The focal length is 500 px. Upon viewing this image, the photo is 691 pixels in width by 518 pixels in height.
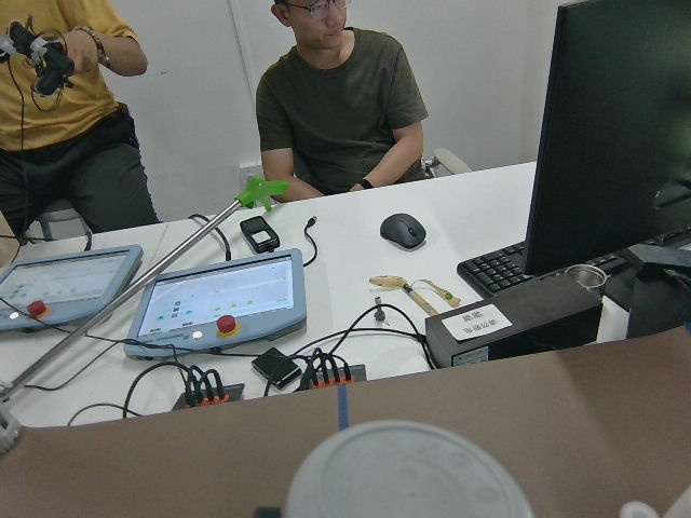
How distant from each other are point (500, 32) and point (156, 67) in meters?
1.52

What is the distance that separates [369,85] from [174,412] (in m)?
1.07

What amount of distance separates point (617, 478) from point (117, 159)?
1.40 metres

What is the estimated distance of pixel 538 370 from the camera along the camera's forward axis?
21.49 inches

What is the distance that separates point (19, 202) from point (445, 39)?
178.7 cm

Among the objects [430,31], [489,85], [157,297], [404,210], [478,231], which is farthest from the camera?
[489,85]

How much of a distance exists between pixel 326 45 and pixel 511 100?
1389mm

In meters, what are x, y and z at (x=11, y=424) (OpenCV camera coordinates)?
(-0.372, 0.186, 0.550)

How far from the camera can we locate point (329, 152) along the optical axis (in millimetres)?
1455

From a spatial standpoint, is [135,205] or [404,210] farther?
[135,205]

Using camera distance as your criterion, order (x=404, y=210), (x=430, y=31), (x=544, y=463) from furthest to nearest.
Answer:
(x=430, y=31) → (x=404, y=210) → (x=544, y=463)

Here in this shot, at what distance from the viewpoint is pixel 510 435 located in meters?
0.49

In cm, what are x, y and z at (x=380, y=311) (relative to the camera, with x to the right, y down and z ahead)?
(5.4, 8.7, 80.3)

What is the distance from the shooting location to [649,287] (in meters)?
0.72

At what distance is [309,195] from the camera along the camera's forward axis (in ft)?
4.58

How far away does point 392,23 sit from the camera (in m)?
2.17

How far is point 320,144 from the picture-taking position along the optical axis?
56.59 inches

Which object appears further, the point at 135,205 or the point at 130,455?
the point at 135,205

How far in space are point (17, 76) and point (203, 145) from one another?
42.78 inches

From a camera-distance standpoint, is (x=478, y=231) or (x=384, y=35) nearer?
(x=478, y=231)

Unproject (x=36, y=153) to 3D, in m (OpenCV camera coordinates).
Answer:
(-0.862, -0.288, 1.382)

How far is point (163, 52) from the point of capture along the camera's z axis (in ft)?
6.96

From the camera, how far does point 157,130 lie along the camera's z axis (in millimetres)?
2303
